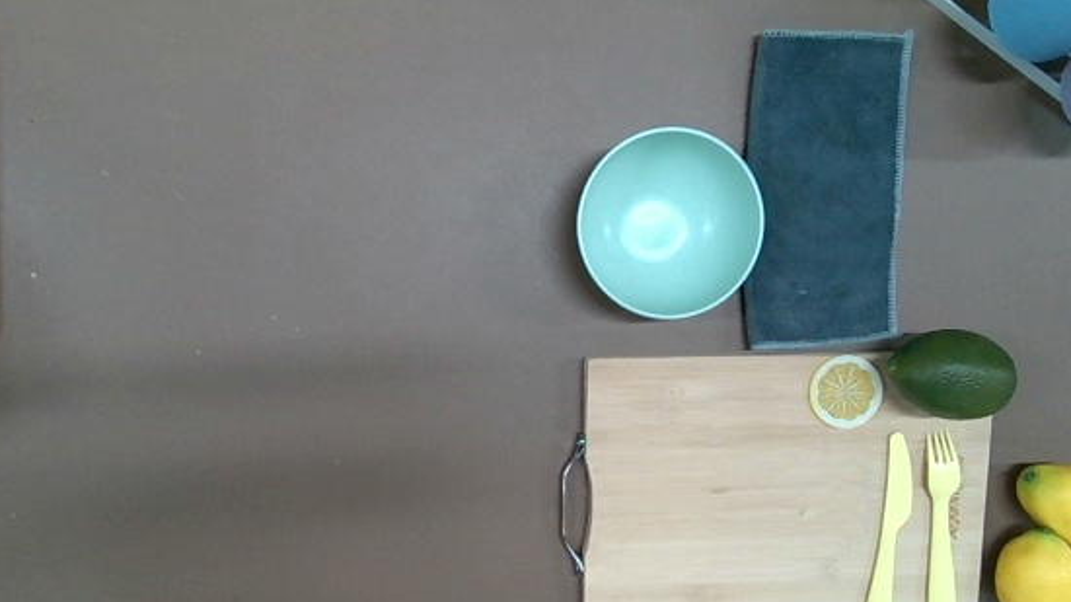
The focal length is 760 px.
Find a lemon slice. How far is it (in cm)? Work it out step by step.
Pixel: (844, 390)
Edges: (846, 355), (846, 427)
Apparent size = 427 - 355 = 72 px
Actual size: about 5.7 cm
Depth = focal length * actual size / apparent size = 760 * 5.7 / 72 = 60.2 cm
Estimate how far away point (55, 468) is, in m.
0.58
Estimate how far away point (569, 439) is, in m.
0.60
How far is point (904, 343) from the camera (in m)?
0.56
